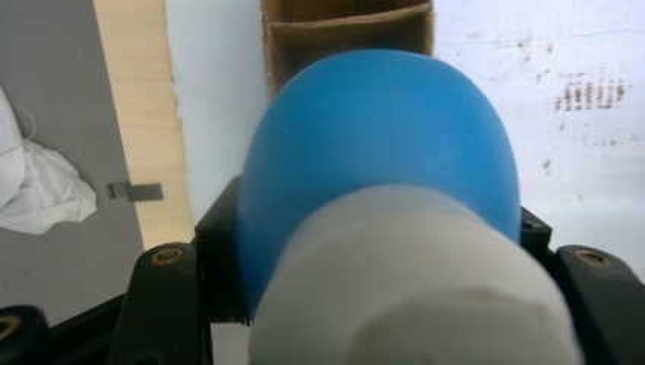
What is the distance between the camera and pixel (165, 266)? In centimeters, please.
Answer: 8 centimeters
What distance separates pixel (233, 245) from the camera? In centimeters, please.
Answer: 9 centimeters
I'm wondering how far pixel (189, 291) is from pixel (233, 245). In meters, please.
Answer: 0.02 meters
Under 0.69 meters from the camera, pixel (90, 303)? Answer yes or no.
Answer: no
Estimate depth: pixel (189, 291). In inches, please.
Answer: 3 inches
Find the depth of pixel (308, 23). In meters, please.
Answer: 0.19 meters
